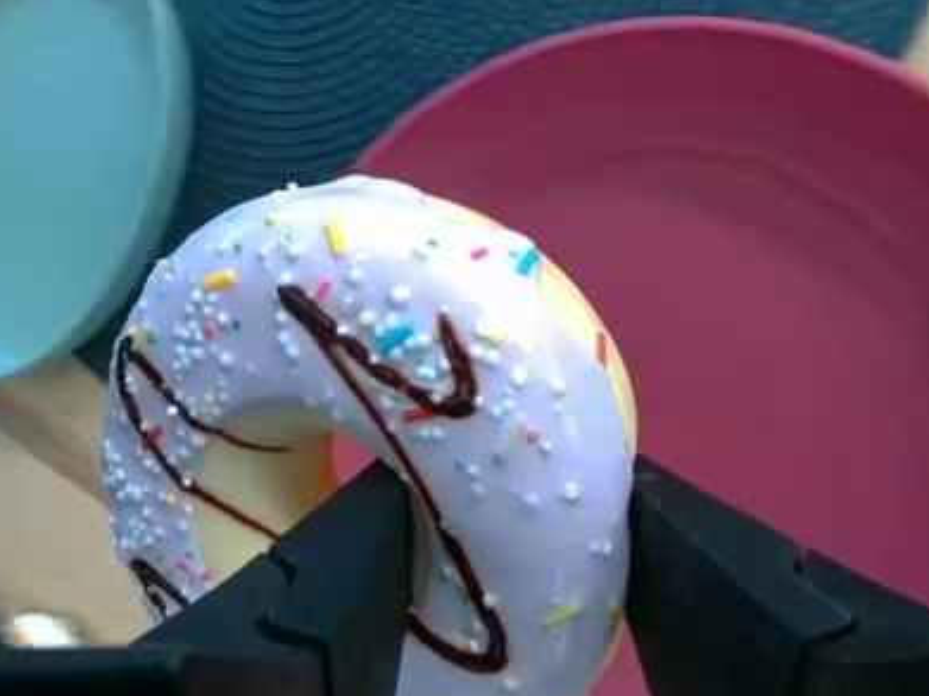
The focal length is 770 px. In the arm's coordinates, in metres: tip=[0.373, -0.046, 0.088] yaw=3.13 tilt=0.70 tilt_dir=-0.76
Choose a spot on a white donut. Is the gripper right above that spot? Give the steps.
White donut: at (374, 435)
Going straight down, the gripper lands at: (516, 483)
Offset right in the picture ≈ -0.007 m
Offset up in the picture ≈ 0.007 m
Picture right, in the arm's axes = (cos(yaw), sin(yaw)) = (cos(3.13), sin(3.13)) = (-1.000, 0.012)
Picture up, in the arm's axes = (-sin(yaw), cos(yaw)) = (-0.012, -1.000)
Move = offset right · picture right + offset up · picture up = -0.007 · (-1.000, 0.012) + 0.007 · (-0.012, -1.000) = (0.007, -0.007) m
Goal = tip + move = (0.373, -0.046) + (0.007, -0.007) = (0.380, -0.053) m
Length of the move = √(0.007² + (-0.007)²) = 0.010 m
Lined up (within 0.02 m)? 0.010 < 0.02, so yes
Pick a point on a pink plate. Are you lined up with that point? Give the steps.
Pink plate: at (861, 279)
Going straight down, the gripper lands at: (516, 483)
Offset right in the picture ≈ 0.041 m
Offset up in the picture ≈ 0.040 m
Picture right, in the arm's axes = (cos(yaw), sin(yaw)) = (cos(3.13), sin(3.13)) = (-1.000, 0.012)
Picture up, in the arm's axes = (-sin(yaw), cos(yaw)) = (-0.012, -1.000)
Move = offset right · picture right + offset up · picture up = 0.041 · (-1.000, 0.012) + 0.040 · (-0.012, -1.000) = (-0.041, -0.040) m
Goal = tip + move = (0.373, -0.046) + (-0.041, -0.040) = (0.332, -0.086) m
Length of the move = √((-0.041)² + (-0.040)²) = 0.057 m
Lined up (within 0.02 m)? 0.057 ≥ 0.02, so no
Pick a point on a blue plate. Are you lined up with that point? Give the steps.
Blue plate: at (29, 160)
Going straight down, the gripper lands at: (516, 483)
Offset right in the picture ≈ -0.266 m
Offset up in the picture ≈ 0.119 m
Picture right, in the arm's axes = (cos(yaw), sin(yaw)) = (cos(3.13), sin(3.13)) = (-1.000, 0.012)
Picture up, in the arm's axes = (-sin(yaw), cos(yaw)) = (-0.012, -1.000)
Move = offset right · picture right + offset up · picture up = -0.266 · (-1.000, 0.012) + 0.119 · (-0.012, -1.000) = (0.265, -0.122) m
Goal = tip + move = (0.373, -0.046) + (0.265, -0.122) = (0.638, -0.168) m
Length of the move = √(0.265² + (-0.122)²) = 0.292 m
Lined up (within 0.02 m)? 0.292 ≥ 0.02, so no
